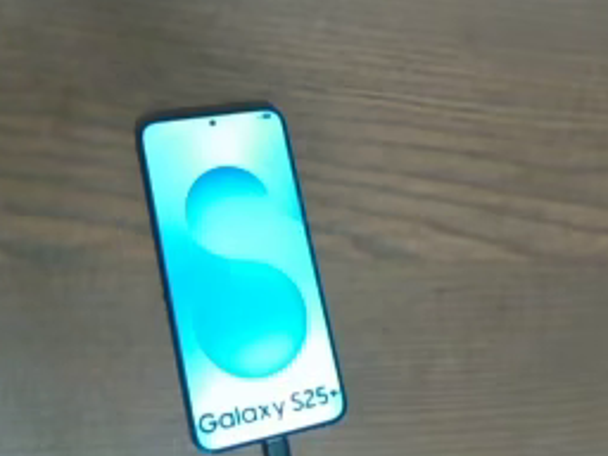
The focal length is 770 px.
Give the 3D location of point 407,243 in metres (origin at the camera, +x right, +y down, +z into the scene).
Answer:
(0.054, 0.008, 0.409)

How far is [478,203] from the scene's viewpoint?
1.410ft

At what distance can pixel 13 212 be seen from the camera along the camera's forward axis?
34.6 centimetres

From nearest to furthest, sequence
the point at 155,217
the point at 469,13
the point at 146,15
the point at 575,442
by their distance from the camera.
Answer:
the point at 155,217, the point at 146,15, the point at 575,442, the point at 469,13

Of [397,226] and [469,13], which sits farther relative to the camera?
[469,13]

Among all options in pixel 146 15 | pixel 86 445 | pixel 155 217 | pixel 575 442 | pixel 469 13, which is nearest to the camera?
pixel 86 445

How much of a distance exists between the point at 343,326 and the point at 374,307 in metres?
0.020

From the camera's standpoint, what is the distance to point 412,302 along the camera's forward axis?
1.323 feet

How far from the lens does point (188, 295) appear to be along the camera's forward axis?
358 millimetres

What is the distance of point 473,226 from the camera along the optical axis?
0.425 meters

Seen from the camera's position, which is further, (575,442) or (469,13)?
(469,13)

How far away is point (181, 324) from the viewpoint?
35.5 centimetres

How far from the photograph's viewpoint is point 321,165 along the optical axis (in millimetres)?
403

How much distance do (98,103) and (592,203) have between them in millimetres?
285

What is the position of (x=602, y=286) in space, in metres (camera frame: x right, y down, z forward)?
(0.168, 0.033, 0.445)

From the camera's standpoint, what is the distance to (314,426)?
36.7cm

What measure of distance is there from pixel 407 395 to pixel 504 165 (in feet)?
0.471

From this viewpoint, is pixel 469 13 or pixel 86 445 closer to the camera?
pixel 86 445

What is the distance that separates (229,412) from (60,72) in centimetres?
18.0

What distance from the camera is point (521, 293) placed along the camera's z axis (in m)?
0.426

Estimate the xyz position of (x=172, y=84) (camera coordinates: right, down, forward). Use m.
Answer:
(-0.067, -0.073, 0.385)

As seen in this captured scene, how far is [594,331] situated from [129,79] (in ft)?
0.939

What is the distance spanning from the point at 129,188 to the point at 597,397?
0.896ft
